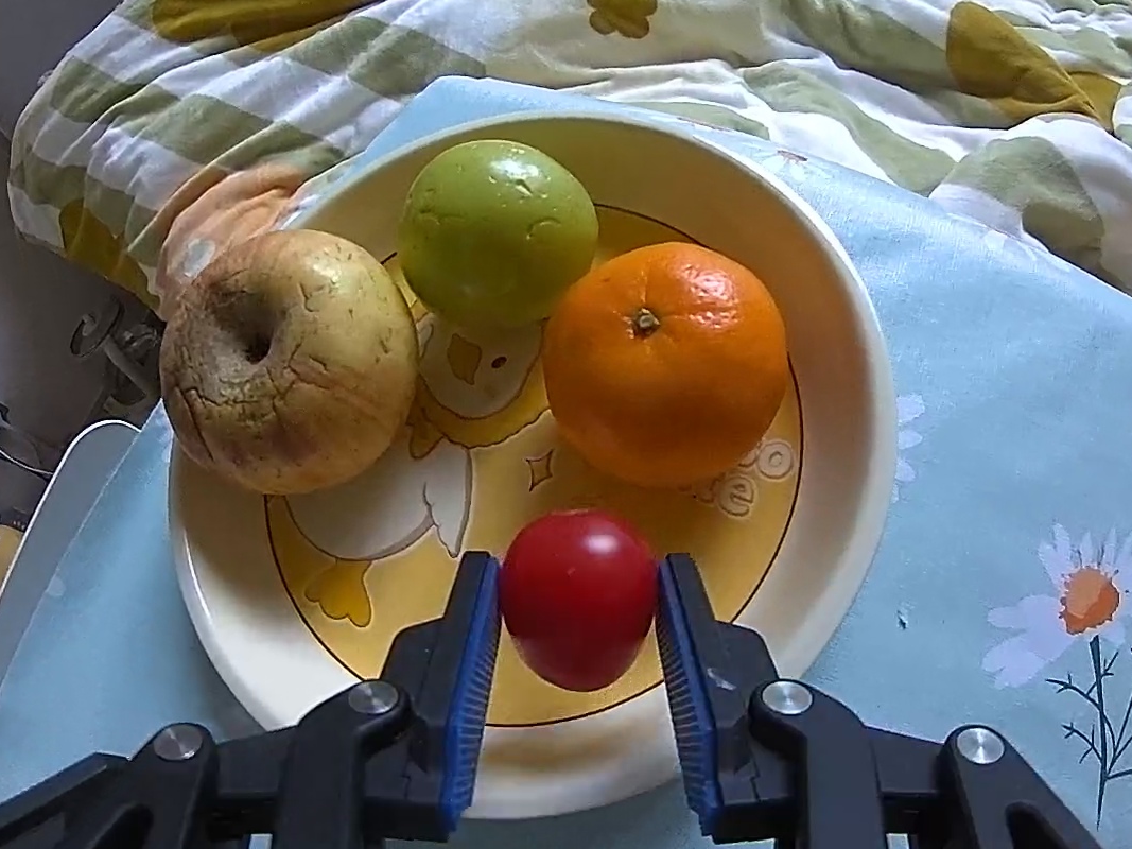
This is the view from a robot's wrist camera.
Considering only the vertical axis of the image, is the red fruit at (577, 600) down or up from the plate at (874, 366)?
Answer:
down
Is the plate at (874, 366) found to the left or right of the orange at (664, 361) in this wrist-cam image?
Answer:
right
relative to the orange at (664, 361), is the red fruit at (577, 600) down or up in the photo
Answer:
down
